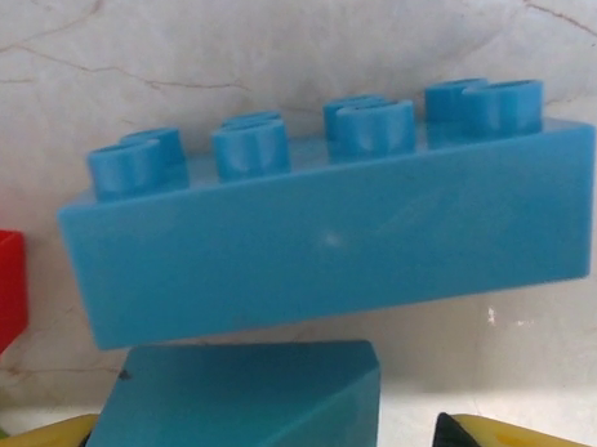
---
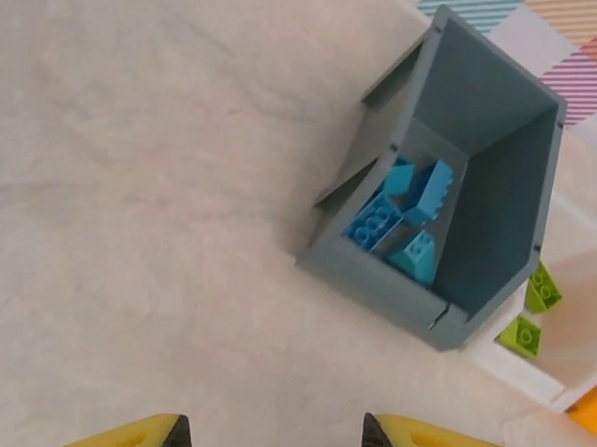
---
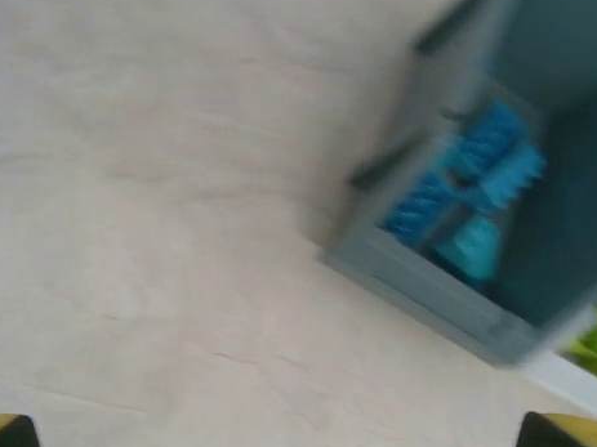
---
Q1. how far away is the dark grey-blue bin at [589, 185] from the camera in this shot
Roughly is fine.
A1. 36 centimeters

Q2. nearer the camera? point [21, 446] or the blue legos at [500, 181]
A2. point [21, 446]

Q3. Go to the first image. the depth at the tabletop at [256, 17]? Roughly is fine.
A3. 8 centimeters

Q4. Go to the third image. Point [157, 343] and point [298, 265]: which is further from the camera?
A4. point [298, 265]

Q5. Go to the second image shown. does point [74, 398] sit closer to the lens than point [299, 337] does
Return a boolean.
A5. true

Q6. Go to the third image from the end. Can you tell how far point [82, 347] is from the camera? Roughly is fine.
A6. 10 centimeters

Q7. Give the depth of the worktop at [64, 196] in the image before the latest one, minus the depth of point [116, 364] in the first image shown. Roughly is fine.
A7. 27 centimeters

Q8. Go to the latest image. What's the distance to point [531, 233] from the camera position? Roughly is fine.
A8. 38 centimeters

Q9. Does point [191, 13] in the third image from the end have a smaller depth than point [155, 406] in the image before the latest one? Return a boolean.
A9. true

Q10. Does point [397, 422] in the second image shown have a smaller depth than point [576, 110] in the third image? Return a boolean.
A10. true

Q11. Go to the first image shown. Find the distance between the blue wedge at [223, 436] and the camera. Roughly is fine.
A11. 7 centimeters

